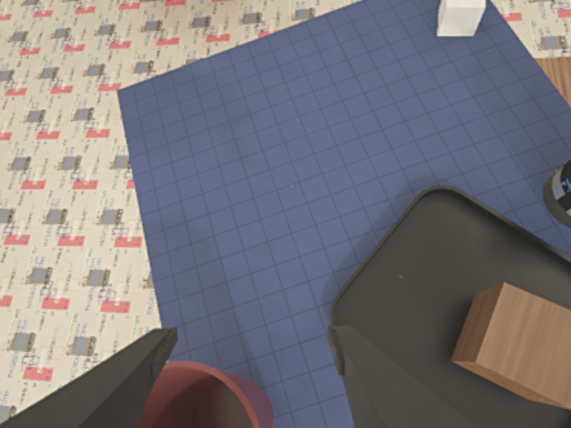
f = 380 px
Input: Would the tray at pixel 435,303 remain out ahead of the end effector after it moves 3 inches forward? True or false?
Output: True
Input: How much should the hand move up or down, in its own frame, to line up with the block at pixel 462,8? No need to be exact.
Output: 8 inches up
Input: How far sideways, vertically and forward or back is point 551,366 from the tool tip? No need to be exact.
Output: 6 inches to the right; 2 inches down; 2 inches forward
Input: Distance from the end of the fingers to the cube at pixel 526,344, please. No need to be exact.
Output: 7 inches
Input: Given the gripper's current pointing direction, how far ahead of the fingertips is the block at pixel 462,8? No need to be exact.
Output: 8 inches
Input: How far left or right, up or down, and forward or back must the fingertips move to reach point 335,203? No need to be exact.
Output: 2 inches to the right; 1 inch up; 7 inches forward
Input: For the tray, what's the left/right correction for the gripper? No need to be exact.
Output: 5 inches to the right
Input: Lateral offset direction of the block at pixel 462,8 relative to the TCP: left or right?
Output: Right
